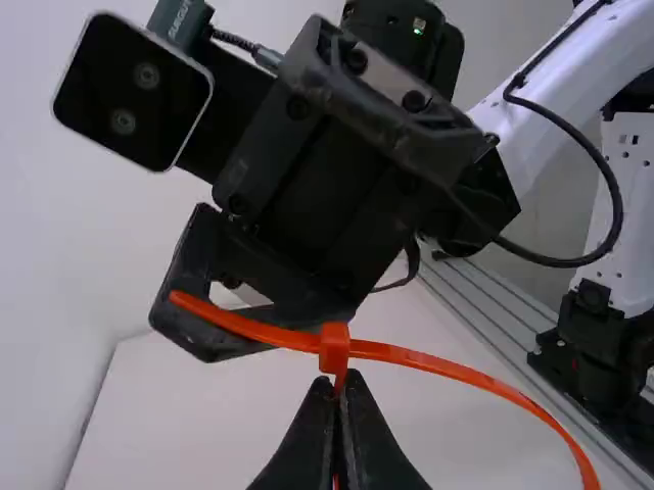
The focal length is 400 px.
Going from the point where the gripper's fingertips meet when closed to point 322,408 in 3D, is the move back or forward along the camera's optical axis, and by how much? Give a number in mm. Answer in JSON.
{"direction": "back", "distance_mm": 22}

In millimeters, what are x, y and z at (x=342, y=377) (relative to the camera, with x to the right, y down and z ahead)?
(1, 27, 83)

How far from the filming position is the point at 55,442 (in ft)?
1.976

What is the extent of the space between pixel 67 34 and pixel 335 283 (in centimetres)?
79.3

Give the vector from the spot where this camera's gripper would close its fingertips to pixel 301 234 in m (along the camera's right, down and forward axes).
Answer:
(-0.013, -0.040, 0.058)

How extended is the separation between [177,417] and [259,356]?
17.0cm

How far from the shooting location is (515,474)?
46.4cm

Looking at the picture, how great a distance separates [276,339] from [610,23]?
322 mm

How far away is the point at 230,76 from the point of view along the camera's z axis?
15.4cm

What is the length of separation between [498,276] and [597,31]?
57.1cm

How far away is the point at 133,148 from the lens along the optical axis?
14.6cm

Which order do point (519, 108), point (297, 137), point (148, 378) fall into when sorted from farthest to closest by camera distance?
point (148, 378), point (519, 108), point (297, 137)

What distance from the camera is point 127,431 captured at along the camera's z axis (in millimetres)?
637

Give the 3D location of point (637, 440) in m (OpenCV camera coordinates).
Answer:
(0.328, 0.209, 0.431)

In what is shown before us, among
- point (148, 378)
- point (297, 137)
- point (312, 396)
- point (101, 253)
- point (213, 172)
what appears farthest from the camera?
point (101, 253)

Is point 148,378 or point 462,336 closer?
point 462,336

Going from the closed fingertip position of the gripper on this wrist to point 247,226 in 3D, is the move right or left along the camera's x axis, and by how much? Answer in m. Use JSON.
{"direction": "left", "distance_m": 0.033}

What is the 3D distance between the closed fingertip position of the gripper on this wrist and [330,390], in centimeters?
1.4

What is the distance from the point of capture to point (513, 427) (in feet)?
1.707

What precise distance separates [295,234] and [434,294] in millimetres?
709

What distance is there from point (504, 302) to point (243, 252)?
0.667 metres

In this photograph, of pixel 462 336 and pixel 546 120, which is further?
pixel 462 336

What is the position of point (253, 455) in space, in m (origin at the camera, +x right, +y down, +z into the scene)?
(-0.114, 0.289, 0.552)

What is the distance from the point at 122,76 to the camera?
0.135 meters

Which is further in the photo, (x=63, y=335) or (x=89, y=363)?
(x=89, y=363)

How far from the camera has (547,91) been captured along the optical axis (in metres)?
0.263

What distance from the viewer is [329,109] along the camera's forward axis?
0.409ft
